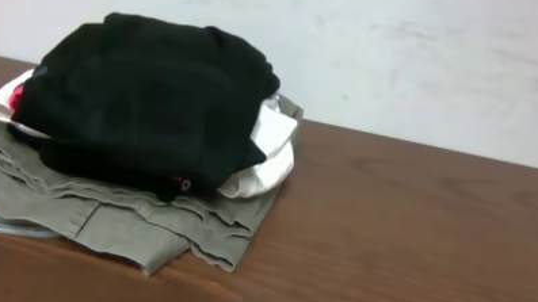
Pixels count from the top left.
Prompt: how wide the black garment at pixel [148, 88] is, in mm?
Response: That'd be about 180 mm.

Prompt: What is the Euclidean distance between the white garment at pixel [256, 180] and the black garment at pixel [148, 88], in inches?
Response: roughly 4.5 in

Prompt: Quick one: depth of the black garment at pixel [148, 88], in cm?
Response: Maybe 34.9 cm.

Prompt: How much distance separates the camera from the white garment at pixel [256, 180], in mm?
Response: 376 mm or so.

